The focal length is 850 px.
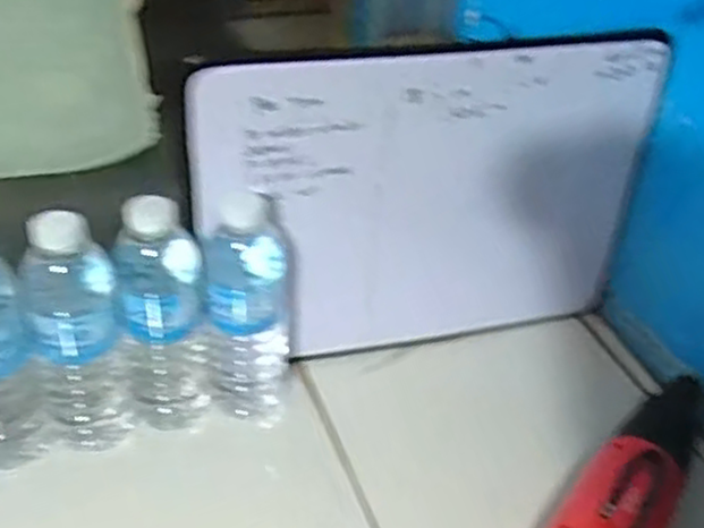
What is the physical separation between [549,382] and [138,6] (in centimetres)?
47.5

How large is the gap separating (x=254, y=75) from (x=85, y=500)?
34.7cm

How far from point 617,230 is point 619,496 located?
0.283 metres

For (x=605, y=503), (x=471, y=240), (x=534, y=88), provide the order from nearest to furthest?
(x=605, y=503) < (x=534, y=88) < (x=471, y=240)

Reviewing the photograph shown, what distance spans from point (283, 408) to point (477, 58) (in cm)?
33.3

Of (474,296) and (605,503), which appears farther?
(474,296)

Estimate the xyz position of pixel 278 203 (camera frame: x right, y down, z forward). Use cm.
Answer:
(-5.7, -4.7, 66.6)

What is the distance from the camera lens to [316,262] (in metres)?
0.704

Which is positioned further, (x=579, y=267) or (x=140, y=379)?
(x=579, y=267)

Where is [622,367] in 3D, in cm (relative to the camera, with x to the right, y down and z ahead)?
(25.5, 9.8, 79.1)

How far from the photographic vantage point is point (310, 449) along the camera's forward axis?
0.707 metres

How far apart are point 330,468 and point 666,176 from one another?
373 mm

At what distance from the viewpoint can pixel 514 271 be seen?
0.794 metres

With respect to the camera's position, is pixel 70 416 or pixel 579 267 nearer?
pixel 70 416

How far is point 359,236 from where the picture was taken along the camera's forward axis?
2.313 feet

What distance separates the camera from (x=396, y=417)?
73.7 centimetres

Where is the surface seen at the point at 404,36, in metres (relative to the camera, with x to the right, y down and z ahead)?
(0.038, -0.166, 0.623)

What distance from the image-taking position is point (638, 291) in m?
0.777

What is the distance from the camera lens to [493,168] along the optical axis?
0.714 meters

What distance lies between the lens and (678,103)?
0.691m

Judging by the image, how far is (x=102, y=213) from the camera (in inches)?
26.08

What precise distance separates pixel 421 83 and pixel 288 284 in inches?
7.78

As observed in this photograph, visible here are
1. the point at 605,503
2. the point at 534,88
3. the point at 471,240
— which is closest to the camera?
the point at 605,503
